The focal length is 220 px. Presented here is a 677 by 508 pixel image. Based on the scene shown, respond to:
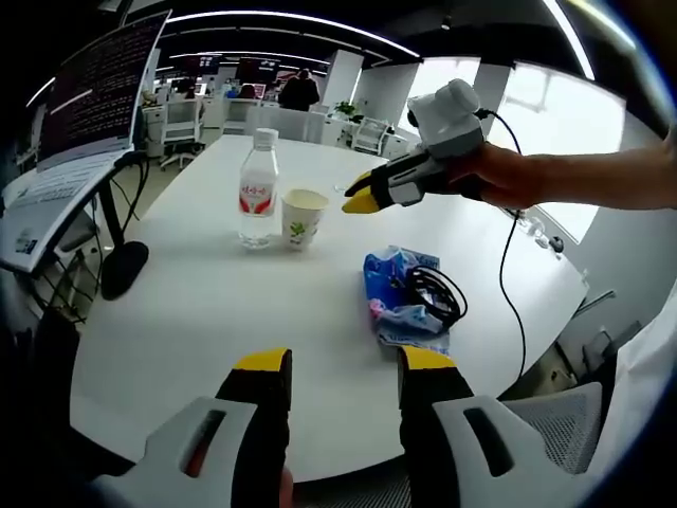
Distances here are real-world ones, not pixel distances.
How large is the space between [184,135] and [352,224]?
269.4 centimetres

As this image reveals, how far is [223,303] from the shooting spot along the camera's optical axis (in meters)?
0.23

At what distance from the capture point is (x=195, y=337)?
18.6 centimetres

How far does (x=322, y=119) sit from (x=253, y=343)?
46.01 inches

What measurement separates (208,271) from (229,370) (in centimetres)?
14.4

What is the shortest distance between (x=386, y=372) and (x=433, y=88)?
14.998 ft

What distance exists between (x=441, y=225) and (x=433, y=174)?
448 millimetres

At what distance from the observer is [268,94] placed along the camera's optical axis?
104.33 inches

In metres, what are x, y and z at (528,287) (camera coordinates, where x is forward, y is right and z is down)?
(0.483, 0.531, 0.101)

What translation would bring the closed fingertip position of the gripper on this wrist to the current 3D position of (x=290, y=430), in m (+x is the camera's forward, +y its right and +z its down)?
(0.023, -0.046, 0.107)

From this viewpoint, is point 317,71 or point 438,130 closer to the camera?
point 438,130

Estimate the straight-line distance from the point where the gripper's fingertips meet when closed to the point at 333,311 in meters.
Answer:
0.15

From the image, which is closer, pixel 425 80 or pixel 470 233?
pixel 470 233

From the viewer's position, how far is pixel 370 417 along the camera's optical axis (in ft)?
0.57

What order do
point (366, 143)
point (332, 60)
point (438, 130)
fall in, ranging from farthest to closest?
point (332, 60) → point (366, 143) → point (438, 130)

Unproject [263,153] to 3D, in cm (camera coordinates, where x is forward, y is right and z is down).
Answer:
(24.8, -10.2, -12.3)

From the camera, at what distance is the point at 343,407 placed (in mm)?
178

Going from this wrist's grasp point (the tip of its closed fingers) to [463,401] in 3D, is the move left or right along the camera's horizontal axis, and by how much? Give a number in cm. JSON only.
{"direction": "right", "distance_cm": 4.4}

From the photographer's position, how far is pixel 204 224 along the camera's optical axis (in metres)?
0.33

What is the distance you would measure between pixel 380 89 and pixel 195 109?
4516 millimetres

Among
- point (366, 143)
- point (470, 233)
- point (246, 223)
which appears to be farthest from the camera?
point (366, 143)

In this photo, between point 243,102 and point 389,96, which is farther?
point 389,96

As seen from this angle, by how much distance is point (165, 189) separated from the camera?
378 mm

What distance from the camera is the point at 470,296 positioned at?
372 millimetres

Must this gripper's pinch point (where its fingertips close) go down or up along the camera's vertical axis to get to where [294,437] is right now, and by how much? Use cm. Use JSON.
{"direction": "down", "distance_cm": 11.2}

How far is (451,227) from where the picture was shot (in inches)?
24.64

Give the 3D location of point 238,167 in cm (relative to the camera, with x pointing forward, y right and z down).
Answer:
(56.0, -30.8, -24.4)
